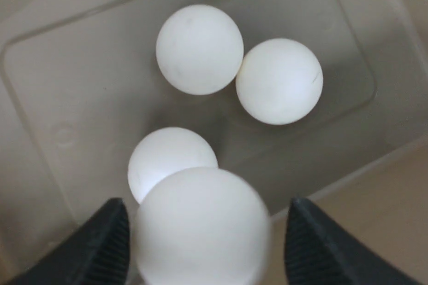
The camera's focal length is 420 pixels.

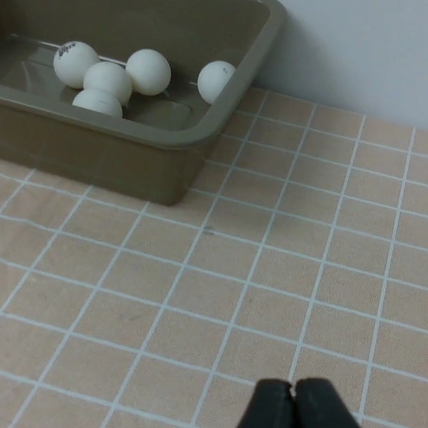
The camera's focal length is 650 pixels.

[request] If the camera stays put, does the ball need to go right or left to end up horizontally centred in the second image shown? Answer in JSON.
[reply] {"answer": "right"}
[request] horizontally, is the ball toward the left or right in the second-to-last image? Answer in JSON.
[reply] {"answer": "right"}
